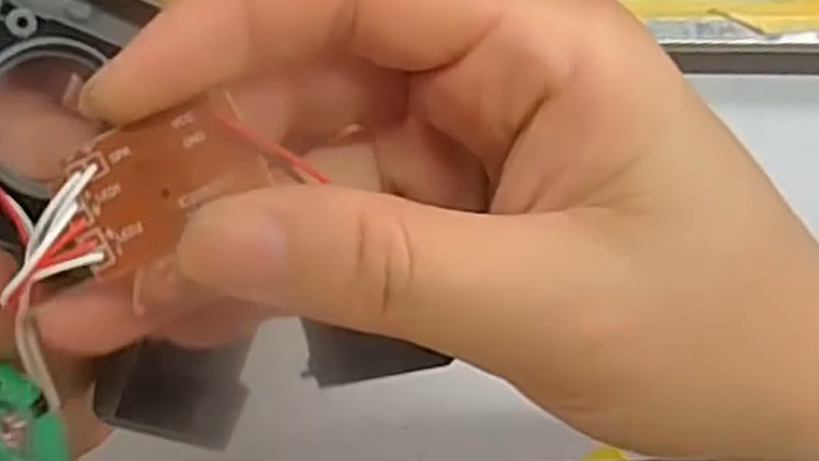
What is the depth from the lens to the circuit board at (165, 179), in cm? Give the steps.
Edge pixels: (94, 277), (268, 159)
Actual size across the view ~ 3.0 cm
Size in the image = sqrt((268 - 94)**2 + (277 - 159)**2) = 210 px
Focal length ~ 930 px
Depth = focal length * actual size / size in the image = 930 * 3.0 / 210 = 13.3 cm
